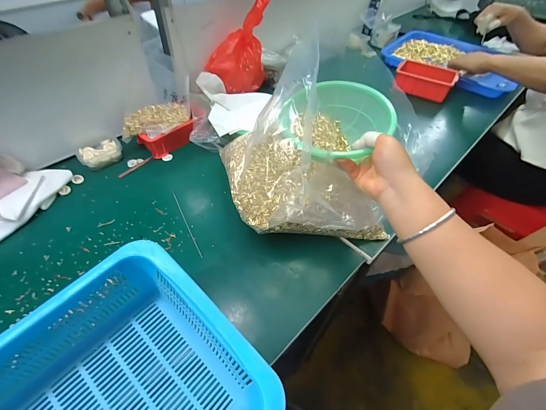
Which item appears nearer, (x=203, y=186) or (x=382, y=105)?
(x=382, y=105)

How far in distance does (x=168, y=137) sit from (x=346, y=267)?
1.455 ft

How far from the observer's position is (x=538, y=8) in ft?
4.801

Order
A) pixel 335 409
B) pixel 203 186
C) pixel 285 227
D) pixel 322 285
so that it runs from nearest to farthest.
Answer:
pixel 285 227
pixel 322 285
pixel 203 186
pixel 335 409

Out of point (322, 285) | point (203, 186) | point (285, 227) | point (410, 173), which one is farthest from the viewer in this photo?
point (203, 186)

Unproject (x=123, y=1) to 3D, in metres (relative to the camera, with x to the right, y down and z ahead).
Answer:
(-0.285, -0.386, 0.505)

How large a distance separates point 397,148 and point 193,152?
1.392 ft

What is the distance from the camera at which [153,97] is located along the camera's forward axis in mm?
622

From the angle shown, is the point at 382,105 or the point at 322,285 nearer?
the point at 382,105

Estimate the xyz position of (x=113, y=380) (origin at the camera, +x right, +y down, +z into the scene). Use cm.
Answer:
(-18.5, 20.2, 31.5)

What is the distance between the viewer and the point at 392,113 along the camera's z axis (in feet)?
1.324

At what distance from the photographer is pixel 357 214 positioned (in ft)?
1.400

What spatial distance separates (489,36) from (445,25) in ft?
0.796

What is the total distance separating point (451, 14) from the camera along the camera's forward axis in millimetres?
1373

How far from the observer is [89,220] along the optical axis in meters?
0.479

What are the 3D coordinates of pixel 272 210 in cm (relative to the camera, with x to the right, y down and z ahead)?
(-0.2, 0.7, 40.7)

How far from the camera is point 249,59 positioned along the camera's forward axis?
26.99 inches

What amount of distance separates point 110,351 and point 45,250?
23.5 cm

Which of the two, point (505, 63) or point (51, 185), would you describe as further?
point (505, 63)

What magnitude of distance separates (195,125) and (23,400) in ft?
1.643

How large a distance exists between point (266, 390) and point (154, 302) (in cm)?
18.9

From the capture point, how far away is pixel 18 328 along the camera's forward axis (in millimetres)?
256

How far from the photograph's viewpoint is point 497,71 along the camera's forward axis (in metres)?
0.744
